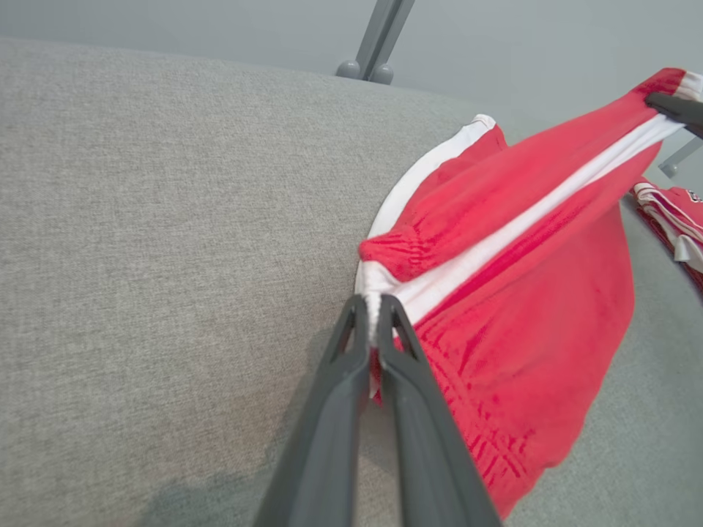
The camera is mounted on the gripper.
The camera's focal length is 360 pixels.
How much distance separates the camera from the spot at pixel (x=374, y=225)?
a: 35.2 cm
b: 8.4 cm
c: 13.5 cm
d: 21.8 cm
d
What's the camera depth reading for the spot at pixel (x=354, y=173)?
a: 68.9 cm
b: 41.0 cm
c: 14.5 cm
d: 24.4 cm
d
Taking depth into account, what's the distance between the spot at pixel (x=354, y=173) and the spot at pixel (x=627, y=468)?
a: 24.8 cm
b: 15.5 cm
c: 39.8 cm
a
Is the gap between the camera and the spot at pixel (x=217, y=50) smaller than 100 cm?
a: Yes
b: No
a
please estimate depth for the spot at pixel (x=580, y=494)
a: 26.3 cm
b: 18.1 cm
b
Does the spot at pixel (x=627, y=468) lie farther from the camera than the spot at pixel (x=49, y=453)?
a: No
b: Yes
b
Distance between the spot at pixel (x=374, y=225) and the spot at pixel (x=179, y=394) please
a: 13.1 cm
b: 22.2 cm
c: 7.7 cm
a
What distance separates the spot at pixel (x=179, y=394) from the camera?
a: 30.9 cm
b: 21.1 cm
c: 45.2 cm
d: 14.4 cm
d
